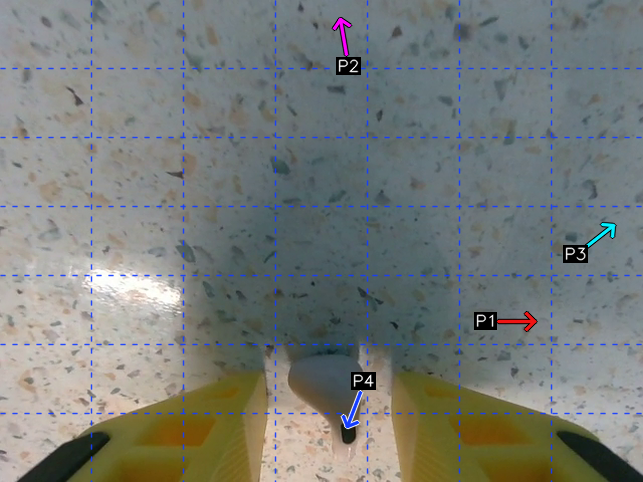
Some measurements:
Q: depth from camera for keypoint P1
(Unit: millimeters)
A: 91 millimeters
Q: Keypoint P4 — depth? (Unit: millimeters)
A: 88 millimeters
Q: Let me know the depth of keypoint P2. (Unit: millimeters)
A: 68 millimeters
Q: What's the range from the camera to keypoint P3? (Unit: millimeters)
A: 83 millimeters
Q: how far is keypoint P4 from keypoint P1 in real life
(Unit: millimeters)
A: 50 millimeters
